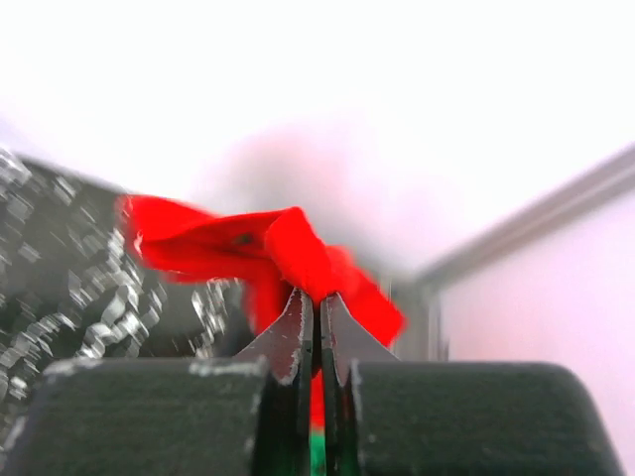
Prompt: How much distance lies between the spot at pixel (494,59) and the spot at pixel (8,128), point to point, in cm? Format: JSON
Response: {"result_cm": 58.6}

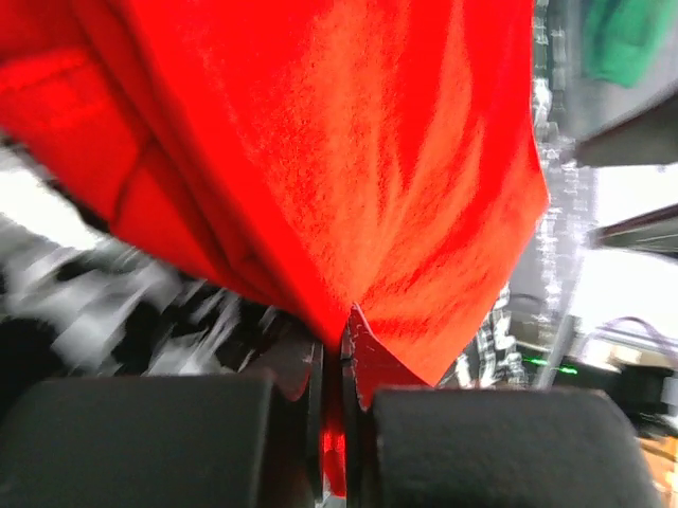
Prompt: How much distance lies between the spot at pixel (478,400) and the spot at pixel (595,94), point to point, in cm? Format: JSON
Response: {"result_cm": 52.1}

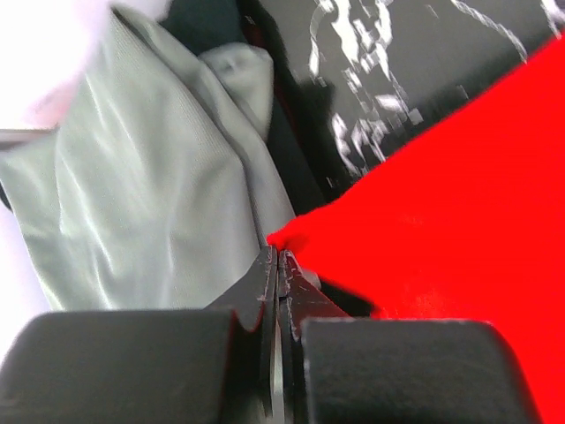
Prompt: How much distance lies between the spot at pixel (546,76) and the spot at pixel (207,215), point to point, in cm? Format: JSON
Response: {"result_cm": 17.3}

